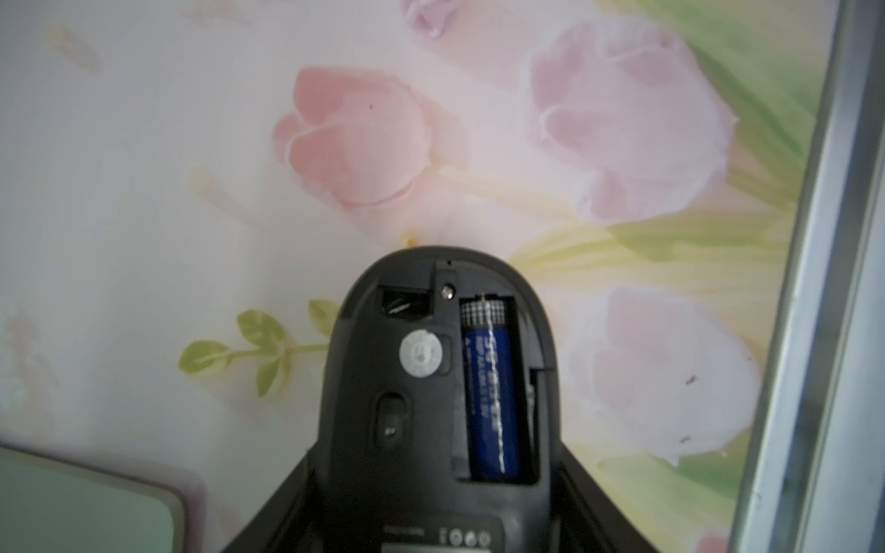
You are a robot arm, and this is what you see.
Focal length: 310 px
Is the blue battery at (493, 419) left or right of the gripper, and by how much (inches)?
right: 0.5
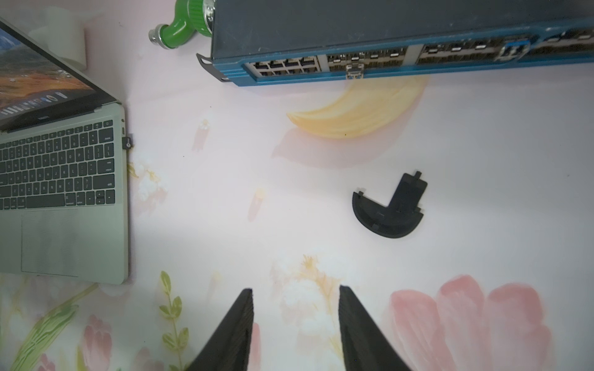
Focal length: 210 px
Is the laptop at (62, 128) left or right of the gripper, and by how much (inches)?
left: 13.0
